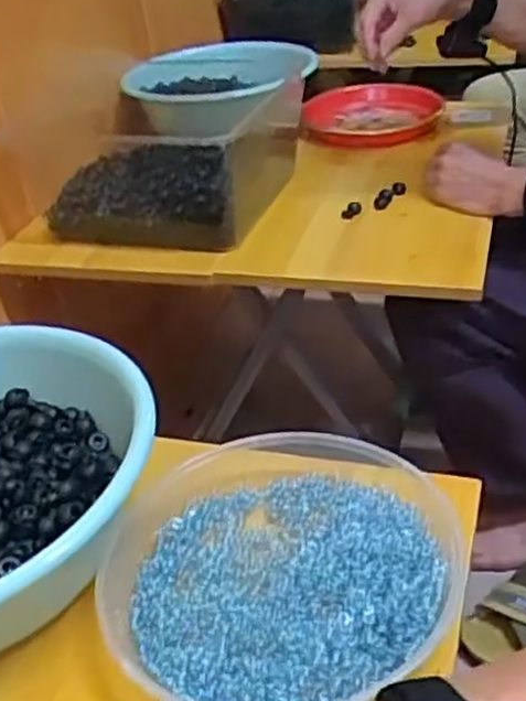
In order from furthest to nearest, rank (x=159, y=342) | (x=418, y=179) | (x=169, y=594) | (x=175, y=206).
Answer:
(x=159, y=342), (x=418, y=179), (x=175, y=206), (x=169, y=594)

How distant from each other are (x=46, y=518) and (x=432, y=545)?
255 mm

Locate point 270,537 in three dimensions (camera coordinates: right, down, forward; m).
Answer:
(0.005, 0.131, 0.556)

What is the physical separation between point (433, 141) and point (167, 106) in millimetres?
384

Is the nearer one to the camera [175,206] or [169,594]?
[169,594]

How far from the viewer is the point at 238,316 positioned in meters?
1.26

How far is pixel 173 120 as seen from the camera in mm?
1165

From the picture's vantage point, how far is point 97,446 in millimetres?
622

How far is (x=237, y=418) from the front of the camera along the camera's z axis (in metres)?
1.24

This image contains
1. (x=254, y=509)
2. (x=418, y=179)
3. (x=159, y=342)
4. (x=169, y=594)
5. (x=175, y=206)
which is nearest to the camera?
(x=169, y=594)

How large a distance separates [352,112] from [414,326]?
462mm

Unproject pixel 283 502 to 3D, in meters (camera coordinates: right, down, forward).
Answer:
(0.015, 0.111, 0.585)

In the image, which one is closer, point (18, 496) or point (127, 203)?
point (18, 496)

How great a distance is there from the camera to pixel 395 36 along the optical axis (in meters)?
1.00

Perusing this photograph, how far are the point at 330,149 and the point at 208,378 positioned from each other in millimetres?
436

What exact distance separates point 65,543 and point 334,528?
17.9 centimetres

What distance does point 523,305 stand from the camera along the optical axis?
3.031ft

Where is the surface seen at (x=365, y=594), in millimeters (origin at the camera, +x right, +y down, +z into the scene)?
(64, 152, 494)

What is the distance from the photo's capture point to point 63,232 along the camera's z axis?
973 millimetres

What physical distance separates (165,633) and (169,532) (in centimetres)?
8.0

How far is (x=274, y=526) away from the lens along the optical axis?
566 mm

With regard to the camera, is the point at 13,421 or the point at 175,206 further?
the point at 175,206

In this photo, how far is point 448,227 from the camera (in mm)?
939
